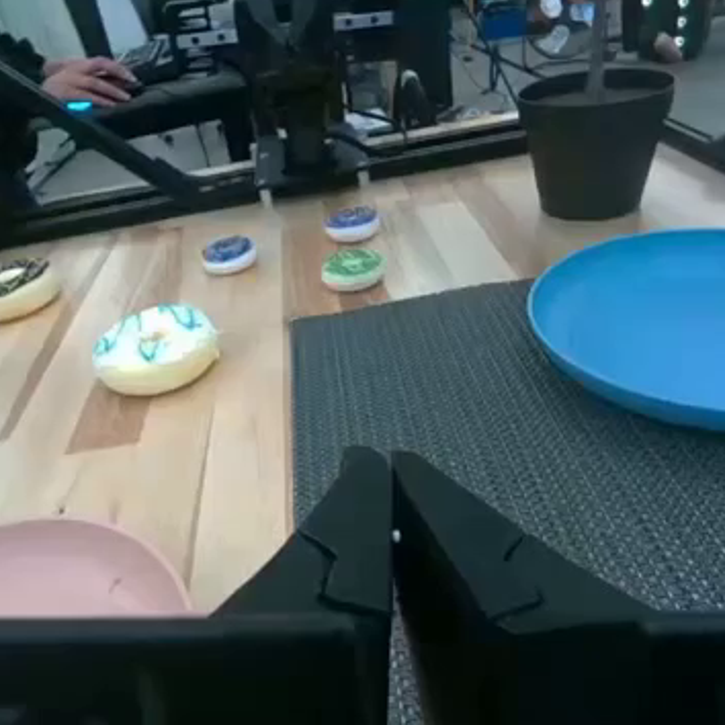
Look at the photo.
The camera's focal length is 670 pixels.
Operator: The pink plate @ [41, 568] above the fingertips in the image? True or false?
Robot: False.
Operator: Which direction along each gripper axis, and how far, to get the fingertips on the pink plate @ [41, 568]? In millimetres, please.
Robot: You'd move 138 millimetres left, 137 millimetres down and 155 millimetres forward.
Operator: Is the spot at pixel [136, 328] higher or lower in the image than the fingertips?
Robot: In the image, the spot at pixel [136, 328] appears higher than the fingertips.
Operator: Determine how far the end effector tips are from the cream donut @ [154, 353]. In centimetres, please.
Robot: I'd put it at 33.5 centimetres.
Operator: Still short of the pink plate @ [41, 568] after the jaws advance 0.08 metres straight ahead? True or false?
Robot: true
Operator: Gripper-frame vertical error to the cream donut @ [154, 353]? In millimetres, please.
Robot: Go 86 millimetres down.
